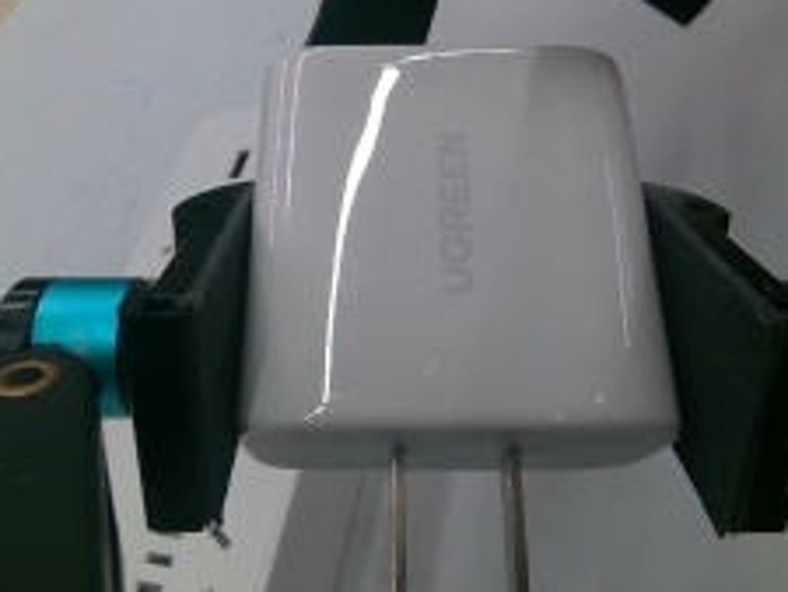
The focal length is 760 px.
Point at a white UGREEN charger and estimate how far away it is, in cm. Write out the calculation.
Position in the image: (460, 348)
Edge pixels: (252, 266), (651, 273)
Size in pixels = sqrt((651 - 252)^2 + (273 - 266)^2) = 399 px
Real size: about 4.2 cm
Depth = focal length * real size / size in pixels = 760 * 4.2 / 399 = 8.0 cm
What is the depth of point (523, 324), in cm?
7.6
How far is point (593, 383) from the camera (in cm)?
7.4
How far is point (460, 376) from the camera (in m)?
0.074
